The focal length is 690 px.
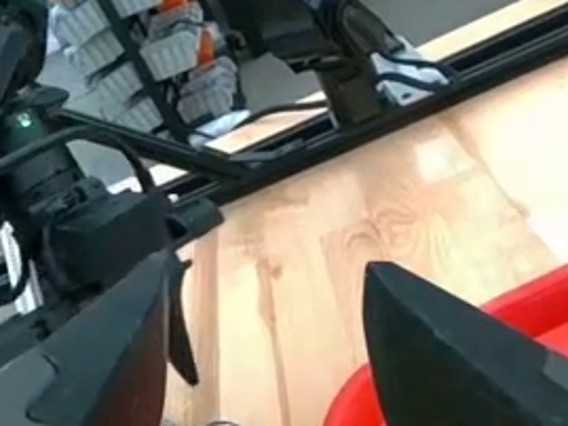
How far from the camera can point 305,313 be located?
0.497 metres

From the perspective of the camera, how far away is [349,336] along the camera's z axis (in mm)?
459

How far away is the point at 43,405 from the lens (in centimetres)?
6.0

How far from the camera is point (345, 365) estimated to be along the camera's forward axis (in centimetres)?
43.9

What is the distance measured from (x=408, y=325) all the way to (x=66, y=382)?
1.75 inches

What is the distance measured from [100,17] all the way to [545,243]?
234.3 cm

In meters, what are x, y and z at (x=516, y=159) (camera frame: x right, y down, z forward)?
(0.176, -0.042, 0.548)

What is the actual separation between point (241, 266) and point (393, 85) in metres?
0.242

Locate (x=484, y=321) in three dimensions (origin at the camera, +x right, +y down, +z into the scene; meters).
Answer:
(0.024, 0.013, 0.086)

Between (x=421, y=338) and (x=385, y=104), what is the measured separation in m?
0.597

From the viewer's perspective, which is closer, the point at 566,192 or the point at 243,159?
the point at 566,192

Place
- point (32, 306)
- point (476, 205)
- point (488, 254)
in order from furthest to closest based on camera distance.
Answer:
1. point (476, 205)
2. point (488, 254)
3. point (32, 306)

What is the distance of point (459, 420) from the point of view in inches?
3.11

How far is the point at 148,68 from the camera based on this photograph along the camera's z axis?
8.779 ft

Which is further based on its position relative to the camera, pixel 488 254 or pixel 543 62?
pixel 543 62

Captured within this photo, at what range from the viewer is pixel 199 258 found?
2.043ft

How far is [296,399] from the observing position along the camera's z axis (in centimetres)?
43.1

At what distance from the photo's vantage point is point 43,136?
39.4cm

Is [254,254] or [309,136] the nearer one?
[254,254]

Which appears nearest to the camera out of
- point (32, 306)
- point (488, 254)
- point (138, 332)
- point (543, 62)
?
point (138, 332)

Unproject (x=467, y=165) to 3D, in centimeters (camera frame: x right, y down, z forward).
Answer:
(14.5, -3.9, 56.9)

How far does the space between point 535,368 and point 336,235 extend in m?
0.488

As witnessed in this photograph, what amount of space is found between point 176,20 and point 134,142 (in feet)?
7.515
